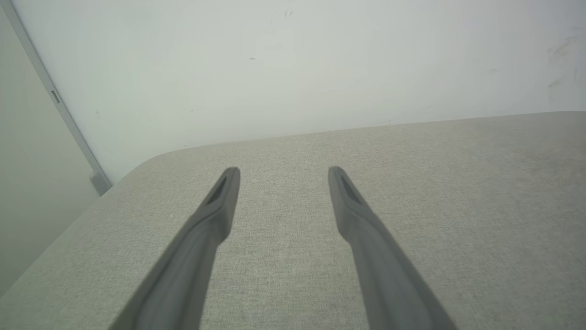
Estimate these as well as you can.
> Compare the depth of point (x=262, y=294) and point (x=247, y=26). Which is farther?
Point (x=247, y=26).
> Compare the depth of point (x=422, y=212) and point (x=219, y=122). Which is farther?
Point (x=219, y=122).
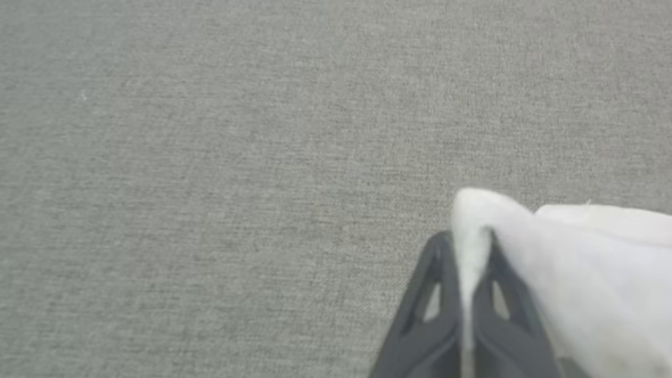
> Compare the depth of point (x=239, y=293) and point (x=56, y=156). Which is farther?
Point (x=56, y=156).
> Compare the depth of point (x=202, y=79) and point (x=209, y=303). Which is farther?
Point (x=202, y=79).
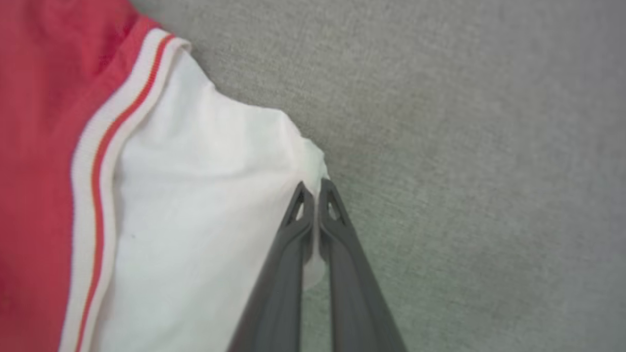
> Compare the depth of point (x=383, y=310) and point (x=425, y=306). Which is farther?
Point (x=425, y=306).
